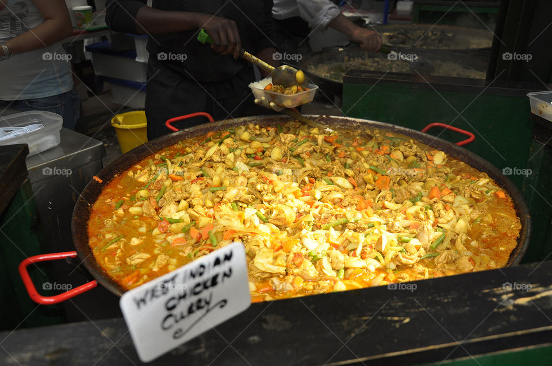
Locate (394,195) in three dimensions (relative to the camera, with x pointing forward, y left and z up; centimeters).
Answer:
(204, -58, -6)

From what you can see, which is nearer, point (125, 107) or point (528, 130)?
point (528, 130)

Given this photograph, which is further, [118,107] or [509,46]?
[118,107]

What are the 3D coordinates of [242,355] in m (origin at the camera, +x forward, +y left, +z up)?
(0.75, 0.06, -0.31)

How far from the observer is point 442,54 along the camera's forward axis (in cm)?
512

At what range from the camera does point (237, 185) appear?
212 cm

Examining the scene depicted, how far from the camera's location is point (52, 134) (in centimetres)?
238

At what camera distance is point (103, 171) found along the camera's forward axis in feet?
7.05

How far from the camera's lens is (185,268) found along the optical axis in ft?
2.52

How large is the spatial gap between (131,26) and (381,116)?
1971 mm

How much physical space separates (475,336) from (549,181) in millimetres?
2123

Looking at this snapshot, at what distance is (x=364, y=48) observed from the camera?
4.23 m

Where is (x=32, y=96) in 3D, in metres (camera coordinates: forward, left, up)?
(3.22, 1.87, 0.67)

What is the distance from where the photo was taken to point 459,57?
5.04m

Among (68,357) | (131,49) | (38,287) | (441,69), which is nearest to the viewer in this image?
(68,357)

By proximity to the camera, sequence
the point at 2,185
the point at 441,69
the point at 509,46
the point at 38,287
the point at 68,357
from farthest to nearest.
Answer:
the point at 441,69 → the point at 509,46 → the point at 38,287 → the point at 2,185 → the point at 68,357

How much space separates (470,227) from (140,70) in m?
5.45

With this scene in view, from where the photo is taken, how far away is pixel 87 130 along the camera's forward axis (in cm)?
609

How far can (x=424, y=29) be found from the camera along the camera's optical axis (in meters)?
6.58

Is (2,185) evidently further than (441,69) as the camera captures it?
No

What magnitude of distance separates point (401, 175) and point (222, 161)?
991 mm

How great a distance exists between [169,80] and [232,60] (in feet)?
1.68

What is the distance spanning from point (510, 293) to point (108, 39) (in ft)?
22.7
